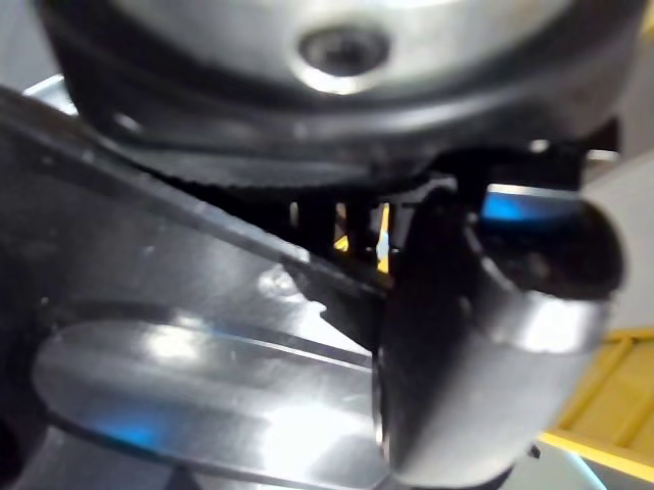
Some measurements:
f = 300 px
- Please tell me the depth of the spot at (26, 144) as seen from the camera.
1) 1.7 inches
2) 0.6 inches
3) 2.8 inches
4) 1.0 inches
- 3)
- At what distance from the camera does the spot at (448, 417) appear?
1) 1.1 inches
2) 1.7 inches
3) 2.5 inches
4) 0.7 inches
- 3)
- Does the spot at (48, 182) or the spot at (598, 39) sit farther from the camera?
1) the spot at (48, 182)
2) the spot at (598, 39)
- 1)
- Estimate the true distance between the spot at (48, 182) and the spot at (193, 18).
1) 5.8 inches
2) 22.9 inches
3) 11.5 inches
4) 2.9 inches
- 4)
- How much deeper does the spot at (392, 295) sit in the image than the spot at (531, 336)?
1) 0.4 inches
2) 0.7 inches
3) 1.2 inches
- 3)
- How far is the spot at (193, 18) from where the picture was taken?
1) 2.4 inches
2) 1.5 inches
3) 1.0 inches
- 2)
